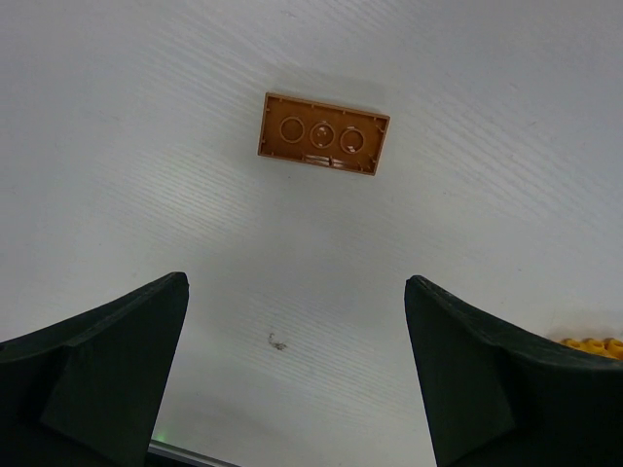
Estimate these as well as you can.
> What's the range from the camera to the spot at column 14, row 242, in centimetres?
23.0 centimetres or so.
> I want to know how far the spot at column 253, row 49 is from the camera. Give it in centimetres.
Approximately 18.8 centimetres.
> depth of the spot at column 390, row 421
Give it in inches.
Around 12.1 inches.
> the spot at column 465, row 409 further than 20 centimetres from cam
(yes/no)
No
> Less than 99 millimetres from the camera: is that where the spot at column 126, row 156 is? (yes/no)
No
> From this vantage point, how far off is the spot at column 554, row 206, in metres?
Roughly 0.229 metres from the viewpoint.
